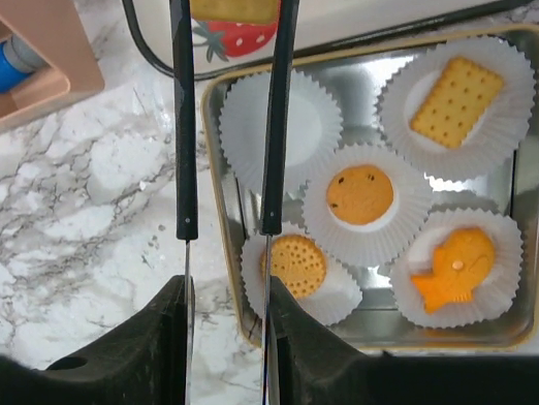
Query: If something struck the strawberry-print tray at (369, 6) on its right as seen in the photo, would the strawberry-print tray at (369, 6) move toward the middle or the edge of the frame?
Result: the middle
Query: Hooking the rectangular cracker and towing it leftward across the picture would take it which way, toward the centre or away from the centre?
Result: toward the centre
